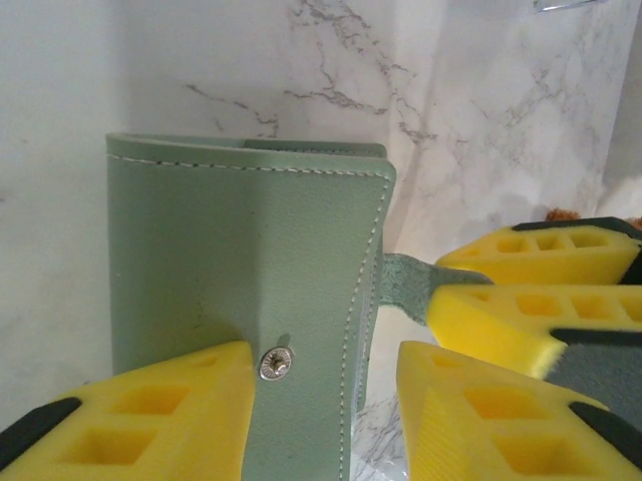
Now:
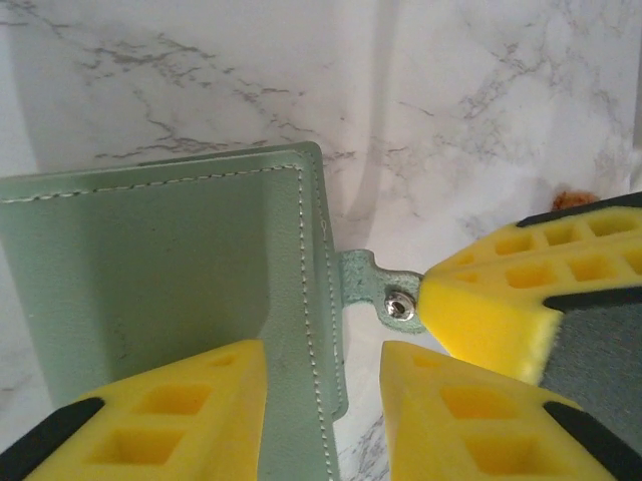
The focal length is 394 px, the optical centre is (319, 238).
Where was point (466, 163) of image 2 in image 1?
[500, 166]
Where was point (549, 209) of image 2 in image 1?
[542, 220]
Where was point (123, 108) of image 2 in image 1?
[308, 55]
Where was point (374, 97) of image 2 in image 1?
[456, 91]
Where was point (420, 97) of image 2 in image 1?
[483, 100]
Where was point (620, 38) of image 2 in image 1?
[609, 84]
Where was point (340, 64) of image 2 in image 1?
[442, 57]
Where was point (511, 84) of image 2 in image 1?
[538, 104]
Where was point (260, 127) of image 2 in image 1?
[385, 97]
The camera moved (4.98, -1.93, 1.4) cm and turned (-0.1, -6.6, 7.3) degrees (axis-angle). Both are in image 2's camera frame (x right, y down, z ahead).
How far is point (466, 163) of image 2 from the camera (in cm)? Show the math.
Match in image 1: (500, 166)
Lens distortion: small
Corrected for the turn = (500, 166) rotated by (0.1, 6.6, -7.3) degrees = (547, 134)
Shift in x = 547 - 466 = 81 px
Pixels from centre = 547 - 319 = 228 px
Depth = (focal length * move right - pixels from centre * move ahead) / shift = (394 * 4.98 - 228 * 1.4) / 81 = (1962.12 - 319.2) / 81 = 1642.92 / 81 = 20.3 cm
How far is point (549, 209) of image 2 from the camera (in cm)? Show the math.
Match in image 1: (542, 220)
Lens distortion: small
Corrected for the turn = (542, 220) rotated by (0.1, 6.6, -7.3) degrees = (602, 185)
Shift in x = 602 - 549 = 53 px
Pixels from centre = 602 - 319 = 283 px
Depth = (focal length * move right - pixels from centre * move ahead) / shift = (394 * 4.98 - 283 * 1.4) / 53 = (1962.12 - 396.2) / 53 = 1565.92 / 53 = 29.5 cm
